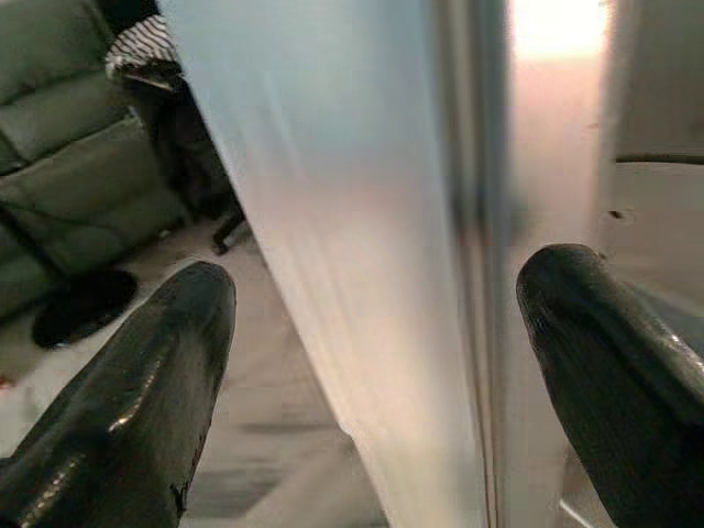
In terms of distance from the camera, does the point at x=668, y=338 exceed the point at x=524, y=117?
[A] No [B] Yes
[A]
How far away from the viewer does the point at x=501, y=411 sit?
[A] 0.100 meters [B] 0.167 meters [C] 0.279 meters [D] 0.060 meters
[B]
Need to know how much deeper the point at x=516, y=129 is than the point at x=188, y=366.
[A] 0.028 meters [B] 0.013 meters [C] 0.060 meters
[A]
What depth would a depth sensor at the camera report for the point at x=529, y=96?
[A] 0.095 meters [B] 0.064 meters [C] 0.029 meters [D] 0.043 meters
[A]
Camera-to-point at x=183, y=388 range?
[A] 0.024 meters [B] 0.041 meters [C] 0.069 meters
[C]
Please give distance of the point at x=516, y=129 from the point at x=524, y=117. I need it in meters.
0.003 meters
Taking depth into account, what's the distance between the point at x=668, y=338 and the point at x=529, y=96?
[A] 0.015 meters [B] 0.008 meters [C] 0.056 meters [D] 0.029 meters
[C]
